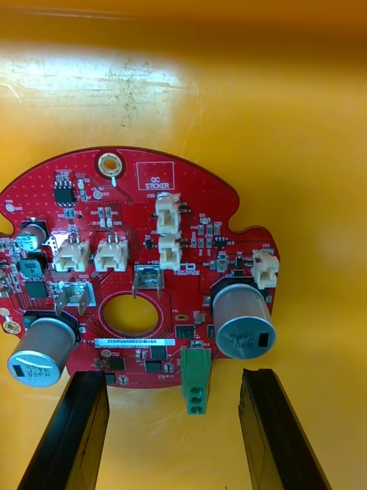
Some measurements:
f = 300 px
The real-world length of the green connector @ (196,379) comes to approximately 2.2 centimetres.
